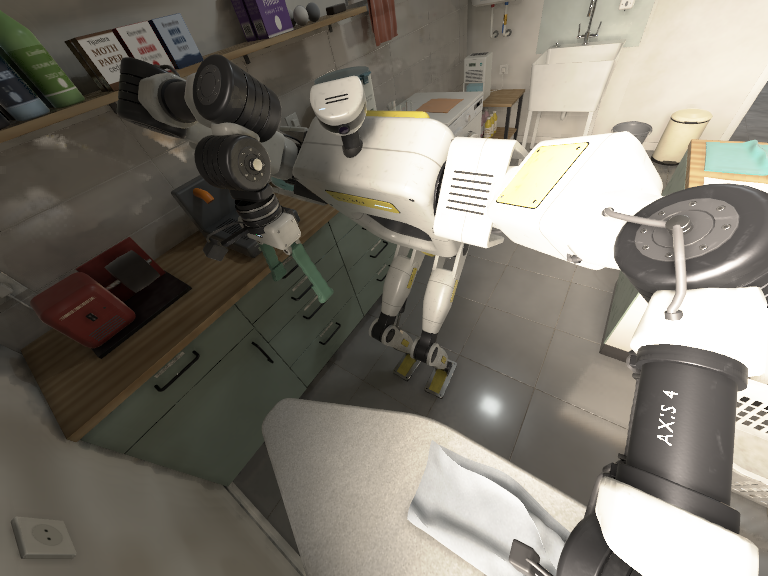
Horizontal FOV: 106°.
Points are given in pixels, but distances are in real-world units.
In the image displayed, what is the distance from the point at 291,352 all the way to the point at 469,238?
113.1 cm

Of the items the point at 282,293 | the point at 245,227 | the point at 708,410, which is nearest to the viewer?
the point at 708,410

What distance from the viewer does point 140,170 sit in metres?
1.18

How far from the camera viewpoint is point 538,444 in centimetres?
132.7

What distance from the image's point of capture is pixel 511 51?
282.4 cm

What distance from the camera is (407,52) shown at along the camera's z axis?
227.5 cm

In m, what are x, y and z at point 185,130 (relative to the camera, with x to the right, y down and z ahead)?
(-0.384, -0.304, 0.564)

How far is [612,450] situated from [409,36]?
291.9 centimetres

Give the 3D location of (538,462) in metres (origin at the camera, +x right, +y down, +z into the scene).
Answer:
(0.679, 0.767, 1.282)

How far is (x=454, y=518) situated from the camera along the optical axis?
52.3 cm

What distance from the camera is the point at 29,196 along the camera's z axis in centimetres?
96.4

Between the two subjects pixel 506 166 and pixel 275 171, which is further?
pixel 275 171

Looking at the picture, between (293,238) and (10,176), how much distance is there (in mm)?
1153

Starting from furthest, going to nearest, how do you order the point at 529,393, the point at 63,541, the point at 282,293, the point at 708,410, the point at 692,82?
the point at 692,82, the point at 529,393, the point at 282,293, the point at 63,541, the point at 708,410

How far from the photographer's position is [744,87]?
7.262 ft

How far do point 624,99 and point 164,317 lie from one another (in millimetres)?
3791

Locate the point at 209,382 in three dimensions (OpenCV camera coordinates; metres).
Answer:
(-0.653, 0.354, 1.092)

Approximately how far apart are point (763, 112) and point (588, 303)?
323.2 centimetres

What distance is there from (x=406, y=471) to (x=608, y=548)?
44.5 centimetres

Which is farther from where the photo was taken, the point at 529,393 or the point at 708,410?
the point at 529,393

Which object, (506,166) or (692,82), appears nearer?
(506,166)

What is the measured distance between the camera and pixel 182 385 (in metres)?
1.01

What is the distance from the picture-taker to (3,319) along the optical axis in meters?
1.00
